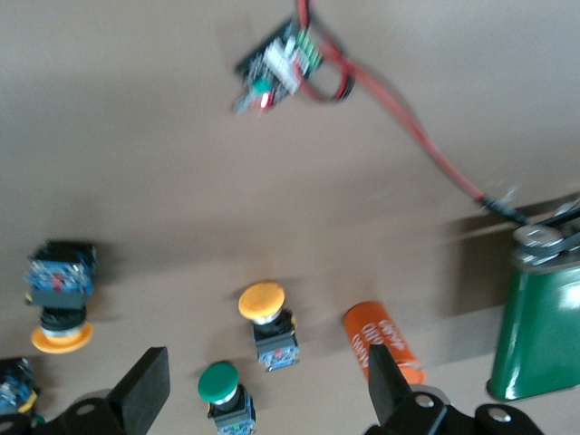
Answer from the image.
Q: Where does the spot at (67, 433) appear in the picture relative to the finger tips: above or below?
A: below
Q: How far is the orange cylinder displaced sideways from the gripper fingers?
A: right: 7.8 cm
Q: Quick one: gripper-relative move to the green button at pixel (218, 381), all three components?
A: left: 5.8 cm, then down: 9.9 cm, then forward: 15.0 cm
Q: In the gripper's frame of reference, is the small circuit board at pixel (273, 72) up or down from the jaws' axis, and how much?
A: up: 15.3 cm
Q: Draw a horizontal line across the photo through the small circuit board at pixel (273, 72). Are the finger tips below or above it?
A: below
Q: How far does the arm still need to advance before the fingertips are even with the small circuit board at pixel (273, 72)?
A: 7.6 cm
